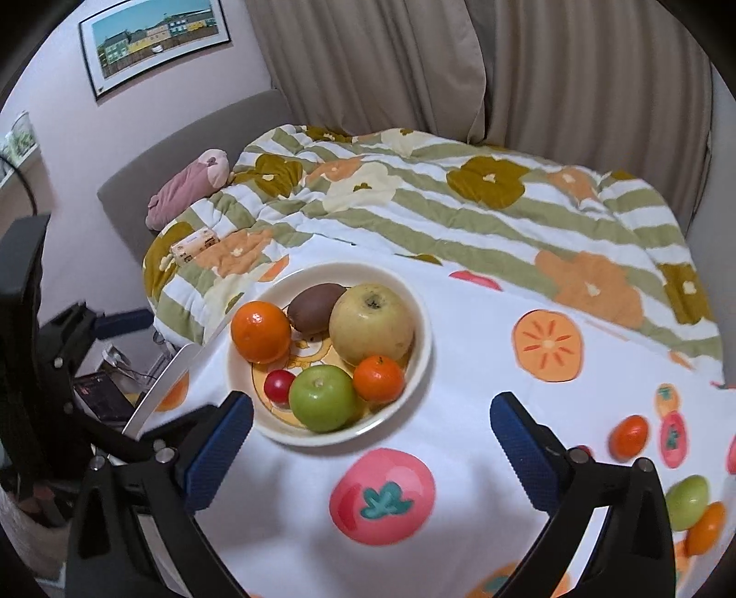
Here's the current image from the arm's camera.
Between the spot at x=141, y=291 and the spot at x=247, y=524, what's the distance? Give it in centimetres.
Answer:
Somewhere around 119.4 cm.
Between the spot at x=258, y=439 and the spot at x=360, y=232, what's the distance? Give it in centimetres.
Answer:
Somewhere around 59.4 cm.
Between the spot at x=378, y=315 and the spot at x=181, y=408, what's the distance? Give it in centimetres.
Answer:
Somewhere around 24.7 cm.
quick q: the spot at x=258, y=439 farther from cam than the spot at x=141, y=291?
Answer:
no
